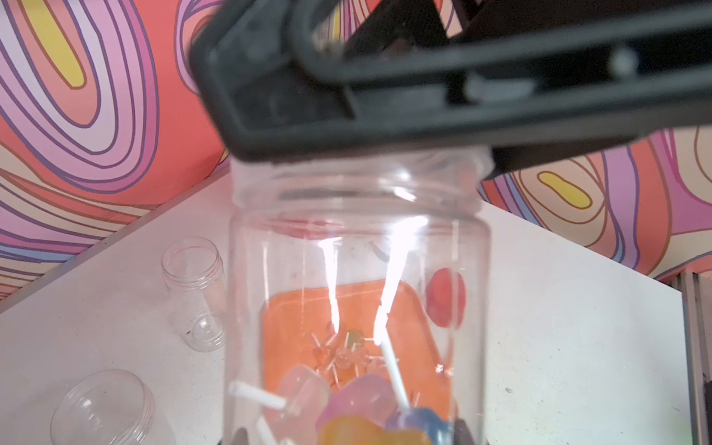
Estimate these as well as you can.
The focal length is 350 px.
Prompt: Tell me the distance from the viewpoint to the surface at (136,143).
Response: About 0.489 metres.

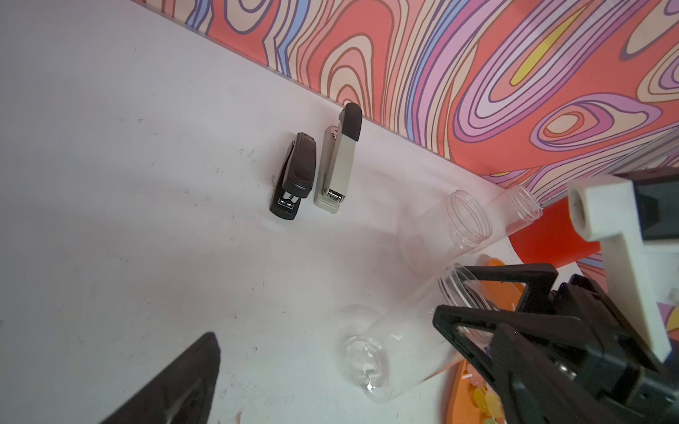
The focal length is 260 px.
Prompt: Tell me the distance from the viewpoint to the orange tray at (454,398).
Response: About 0.272 metres.

